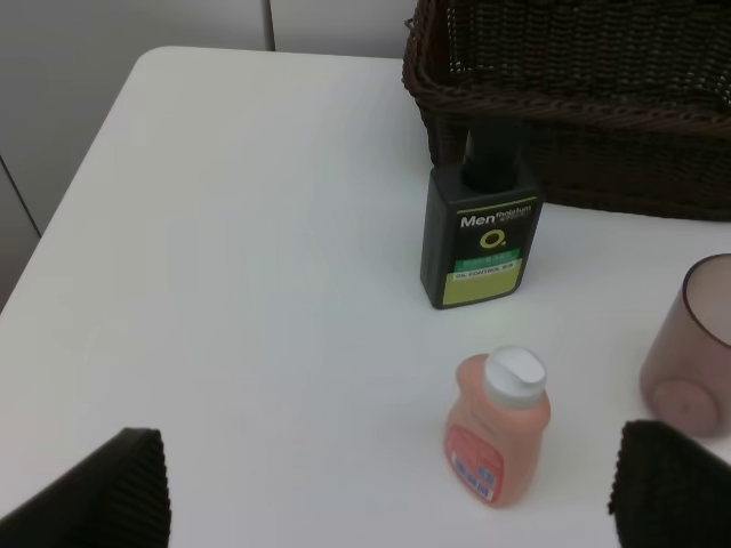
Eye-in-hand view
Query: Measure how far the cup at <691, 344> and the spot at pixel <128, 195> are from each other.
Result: Around 18 inches.
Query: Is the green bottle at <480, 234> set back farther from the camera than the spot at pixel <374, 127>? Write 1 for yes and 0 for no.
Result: 0
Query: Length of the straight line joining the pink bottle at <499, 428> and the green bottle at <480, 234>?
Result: Around 6 inches.
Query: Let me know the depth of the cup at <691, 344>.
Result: Around 16 inches.
